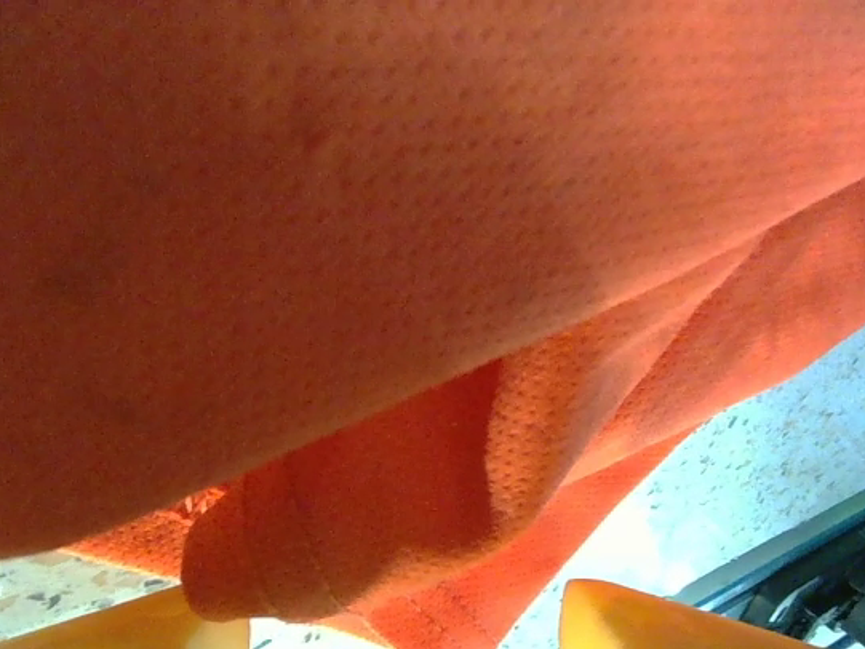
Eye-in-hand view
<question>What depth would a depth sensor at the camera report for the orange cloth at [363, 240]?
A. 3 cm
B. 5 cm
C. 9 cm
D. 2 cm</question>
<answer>B.</answer>
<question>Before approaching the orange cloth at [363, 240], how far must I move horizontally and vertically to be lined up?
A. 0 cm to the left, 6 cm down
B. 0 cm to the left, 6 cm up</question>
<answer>B.</answer>
